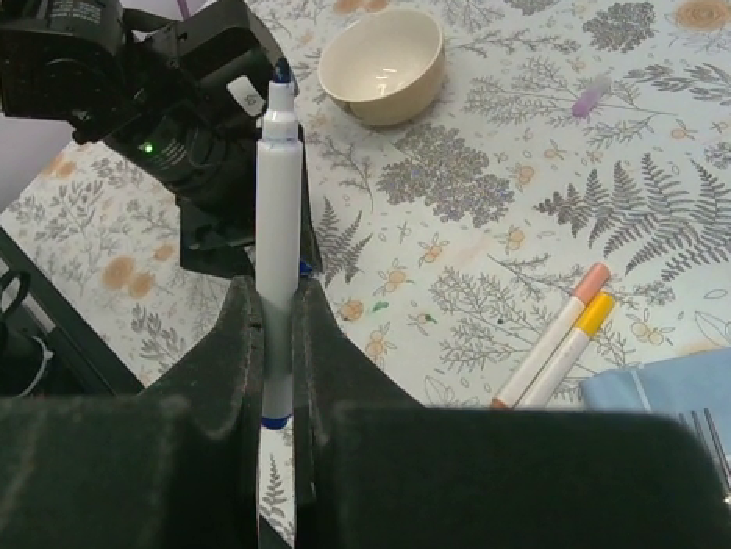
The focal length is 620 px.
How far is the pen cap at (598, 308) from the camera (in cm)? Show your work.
Actual size ≈ 2.9 cm
Edge pixels: (583, 331), (608, 294)
Apparent size = √((608 - 583)² + (331 - 294)²) = 45 px
Distance from the camera = focal length × actual size / apparent size = 620 × 2.9 / 45 = 40.0 cm
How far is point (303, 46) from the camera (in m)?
0.71
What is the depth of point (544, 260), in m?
0.44
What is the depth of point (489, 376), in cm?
40.9
